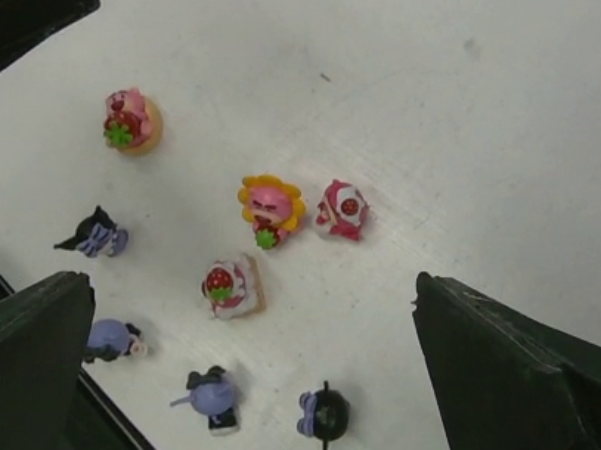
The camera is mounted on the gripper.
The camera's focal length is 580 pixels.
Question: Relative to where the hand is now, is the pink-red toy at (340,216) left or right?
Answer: right

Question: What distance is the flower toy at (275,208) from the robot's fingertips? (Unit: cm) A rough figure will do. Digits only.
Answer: 31

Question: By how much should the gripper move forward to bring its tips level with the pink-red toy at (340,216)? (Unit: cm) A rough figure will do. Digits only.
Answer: 18

